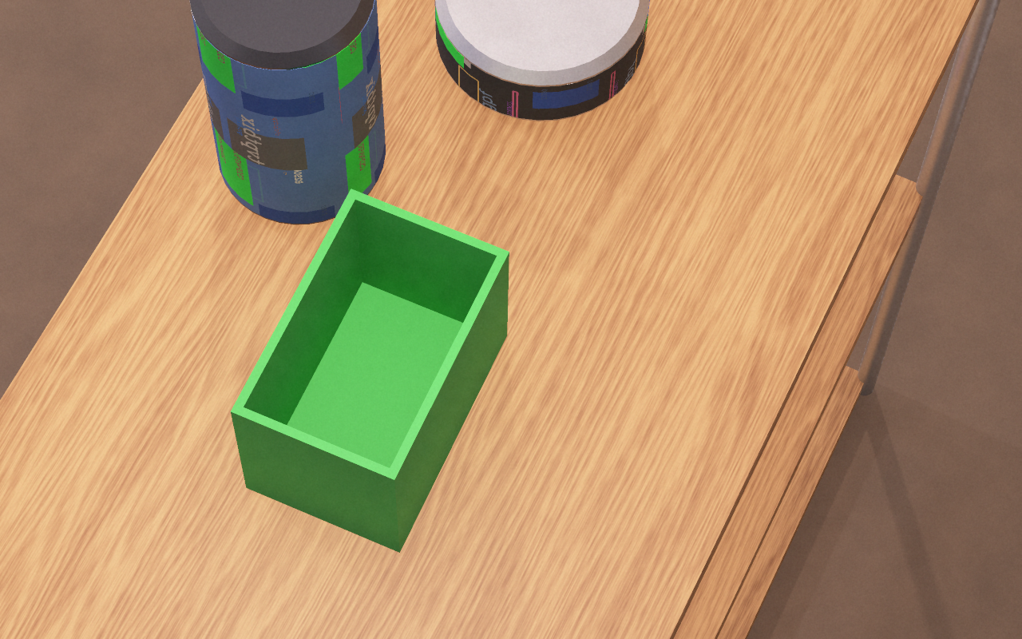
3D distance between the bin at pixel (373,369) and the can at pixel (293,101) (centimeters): 11
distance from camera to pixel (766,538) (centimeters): 142
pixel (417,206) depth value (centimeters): 101
